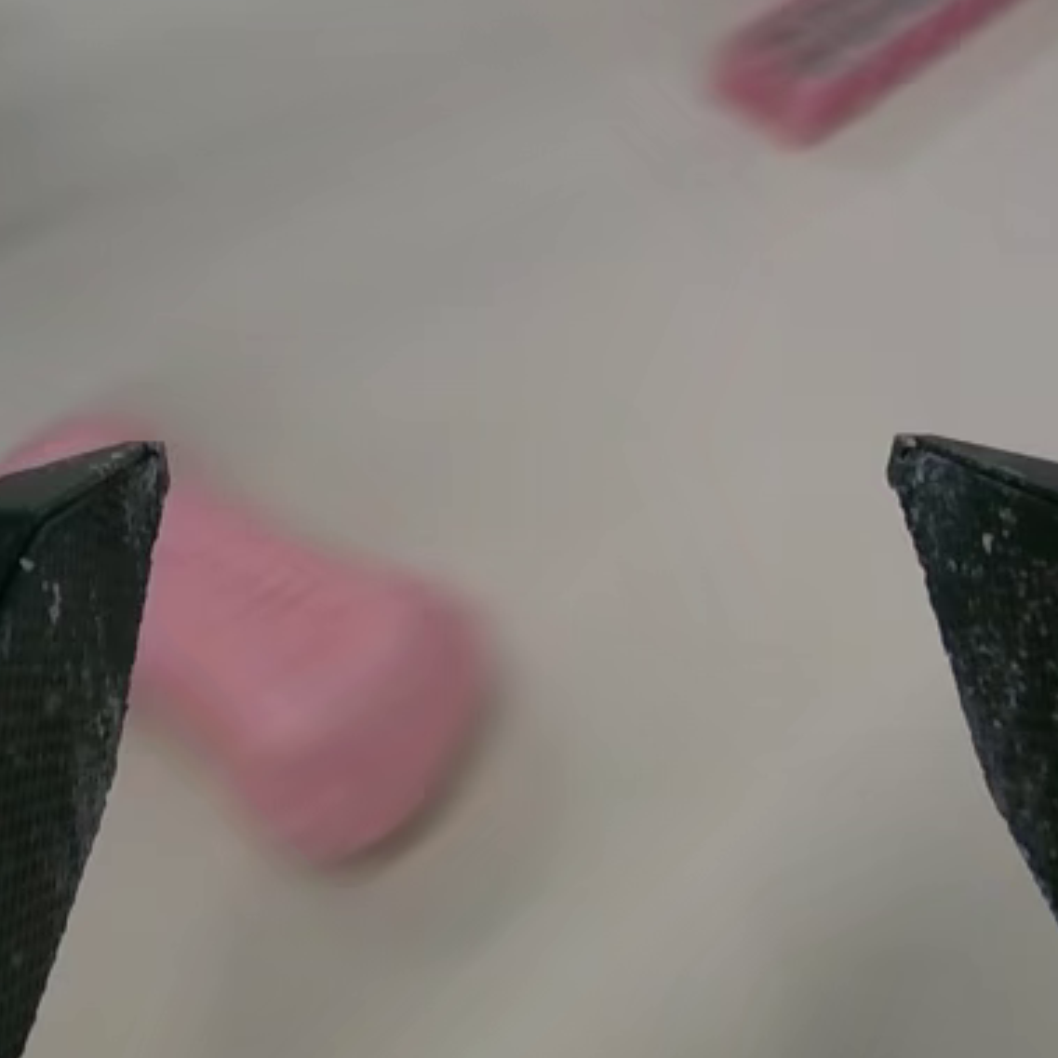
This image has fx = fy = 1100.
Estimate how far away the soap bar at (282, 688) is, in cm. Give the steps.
Physical size ≈ 3.7 cm
Edge pixels: (235, 789), (343, 560)
Size in the image = √((343 − 235)² + (789 − 560)²) = 253 px
Distance from the camera = focal length × physical size ÷ size in the image = 1100 × 3.7 ÷ 253 = 16.1 cm
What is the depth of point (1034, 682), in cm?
8.0
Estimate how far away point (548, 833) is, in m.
0.161
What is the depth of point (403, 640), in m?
0.158
